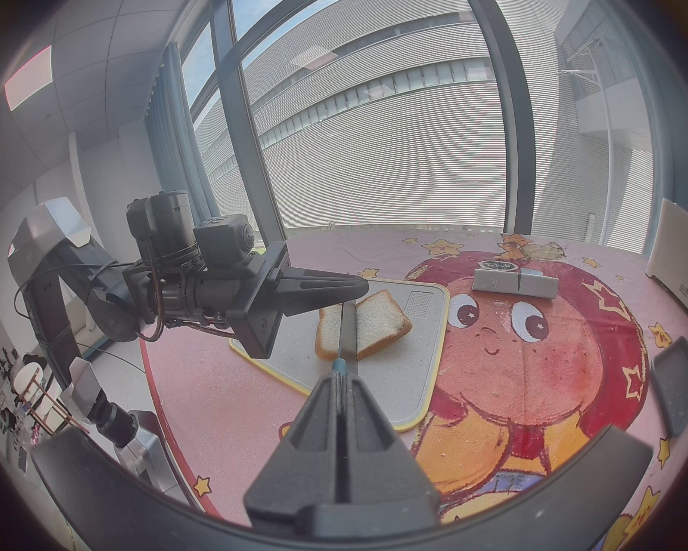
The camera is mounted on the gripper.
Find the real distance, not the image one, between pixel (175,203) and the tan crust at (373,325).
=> Roughly 216 millimeters.
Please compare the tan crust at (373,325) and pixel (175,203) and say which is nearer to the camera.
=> Pixel (175,203) is closest.
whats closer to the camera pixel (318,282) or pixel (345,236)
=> I'd say pixel (318,282).
